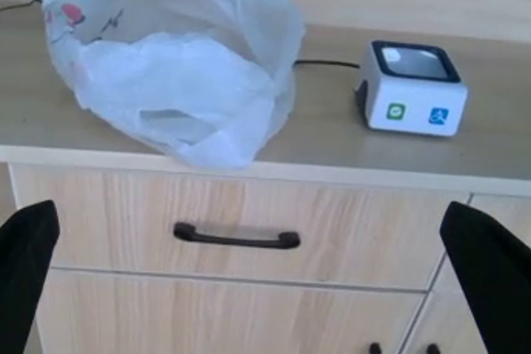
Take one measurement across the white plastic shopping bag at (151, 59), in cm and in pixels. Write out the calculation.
Actual size ~ 21.9 cm
Endpoints: (53, 59), (294, 59)
Size in the image = 294 - 53 = 241 px
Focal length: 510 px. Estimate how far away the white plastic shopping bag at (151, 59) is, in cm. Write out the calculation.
Distance = focal length * actual size / size in the image = 510 * 21.9 / 241 = 46.3 cm
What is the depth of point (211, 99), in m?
0.426
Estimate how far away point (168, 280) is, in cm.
56.7
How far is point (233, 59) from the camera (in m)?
0.430
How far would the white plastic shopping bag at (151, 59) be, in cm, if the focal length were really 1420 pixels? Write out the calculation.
Distance = focal length * actual size / size in the image = 1420 * 21.9 / 241 = 129.0 cm
